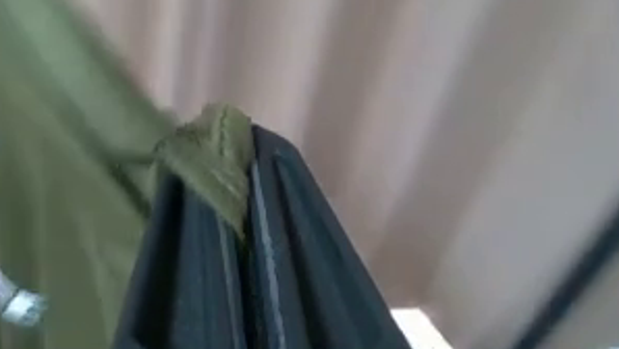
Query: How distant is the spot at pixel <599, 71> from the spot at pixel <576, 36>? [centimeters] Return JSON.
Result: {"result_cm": 4.6}
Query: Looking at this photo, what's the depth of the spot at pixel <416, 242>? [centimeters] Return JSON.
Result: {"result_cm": 103.7}
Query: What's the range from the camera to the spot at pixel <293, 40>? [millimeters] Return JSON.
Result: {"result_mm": 912}
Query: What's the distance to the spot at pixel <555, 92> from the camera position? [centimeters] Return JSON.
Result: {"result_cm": 81.3}
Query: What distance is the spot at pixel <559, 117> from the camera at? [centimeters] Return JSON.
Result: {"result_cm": 82.8}
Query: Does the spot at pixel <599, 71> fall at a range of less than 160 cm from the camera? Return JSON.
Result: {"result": true}
